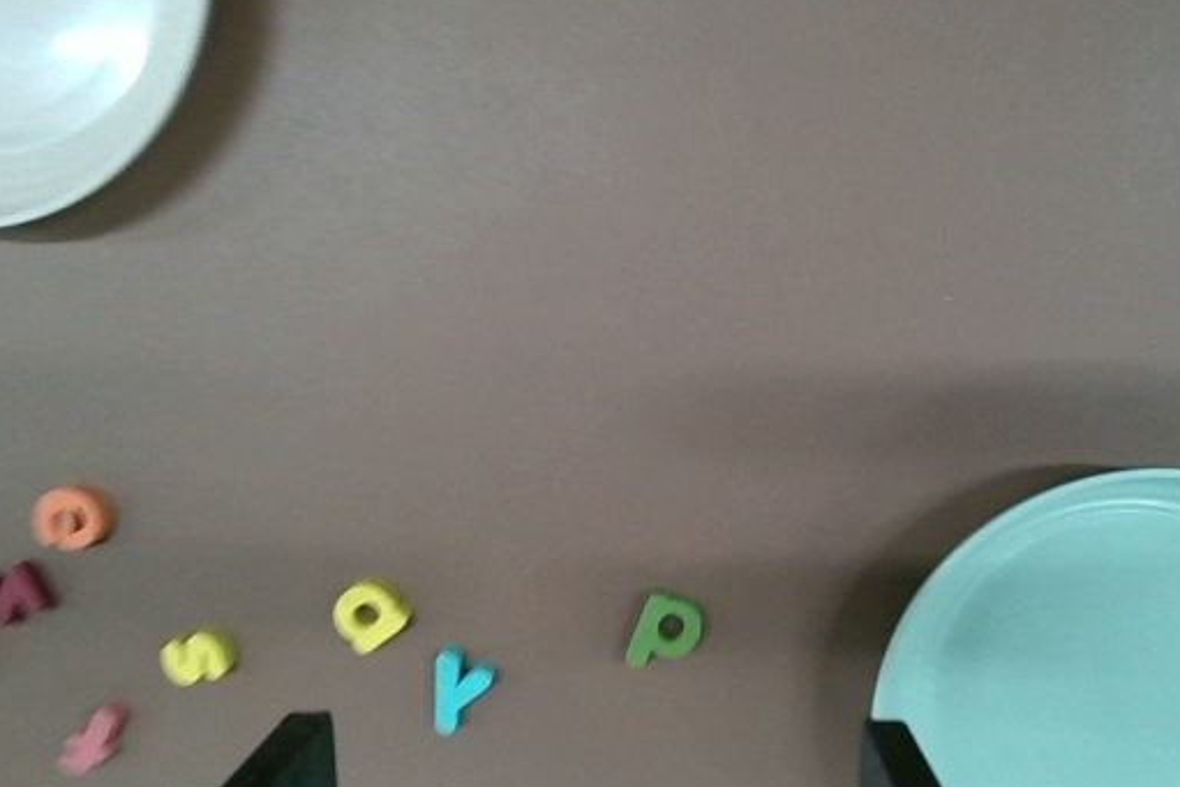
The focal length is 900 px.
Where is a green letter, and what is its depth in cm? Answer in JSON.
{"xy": [663, 631], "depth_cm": 35.9}
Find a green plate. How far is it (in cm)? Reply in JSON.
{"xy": [1137, 684], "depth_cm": 35.3}
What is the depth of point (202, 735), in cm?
37.5
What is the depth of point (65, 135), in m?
0.324
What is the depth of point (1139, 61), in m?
0.314
